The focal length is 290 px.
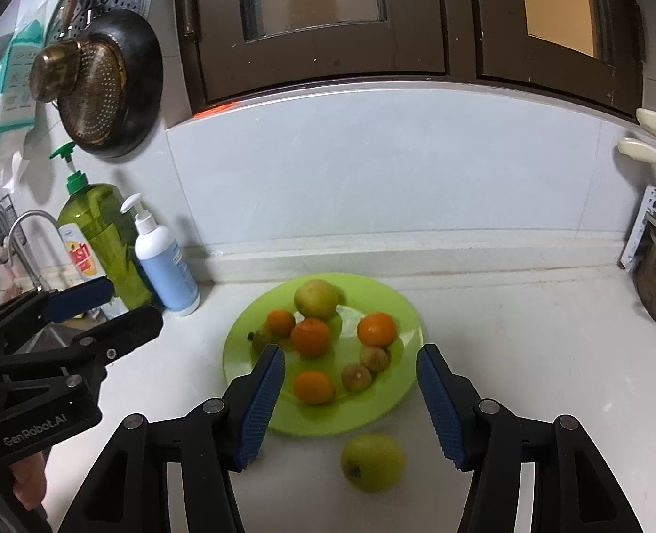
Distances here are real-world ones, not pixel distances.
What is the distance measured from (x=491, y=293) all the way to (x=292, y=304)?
0.260m

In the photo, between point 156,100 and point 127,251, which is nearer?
point 156,100

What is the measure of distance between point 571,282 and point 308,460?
1.382 feet

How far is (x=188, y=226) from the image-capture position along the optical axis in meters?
0.400

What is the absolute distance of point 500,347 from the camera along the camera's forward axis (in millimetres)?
271

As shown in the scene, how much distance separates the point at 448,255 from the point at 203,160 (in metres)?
0.347

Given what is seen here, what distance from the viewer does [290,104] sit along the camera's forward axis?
0.936 feet

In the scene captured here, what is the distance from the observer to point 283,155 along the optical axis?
1.064 feet

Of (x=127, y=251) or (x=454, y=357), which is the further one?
(x=127, y=251)

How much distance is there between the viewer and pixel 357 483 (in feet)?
0.557

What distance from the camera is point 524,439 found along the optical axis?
0.057 m

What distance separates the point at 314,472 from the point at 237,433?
187 mm

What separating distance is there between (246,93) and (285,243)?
0.221 metres

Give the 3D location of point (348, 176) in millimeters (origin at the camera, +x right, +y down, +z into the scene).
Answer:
(24, -107, 332)

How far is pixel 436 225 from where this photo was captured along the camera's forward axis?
1.173 ft

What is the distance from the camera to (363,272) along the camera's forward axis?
0.396 meters

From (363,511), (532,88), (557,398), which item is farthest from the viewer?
(532,88)

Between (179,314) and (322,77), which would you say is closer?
(322,77)

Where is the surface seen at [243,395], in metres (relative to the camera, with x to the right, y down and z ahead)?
(-0.028, 0.041, 0.083)

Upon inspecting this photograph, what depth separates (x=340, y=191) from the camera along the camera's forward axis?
346 millimetres

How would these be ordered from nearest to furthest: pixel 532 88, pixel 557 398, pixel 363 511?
1. pixel 363 511
2. pixel 557 398
3. pixel 532 88

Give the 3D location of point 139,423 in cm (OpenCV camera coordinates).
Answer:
(-5.6, 4.5, 6.2)

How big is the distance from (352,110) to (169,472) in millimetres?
424
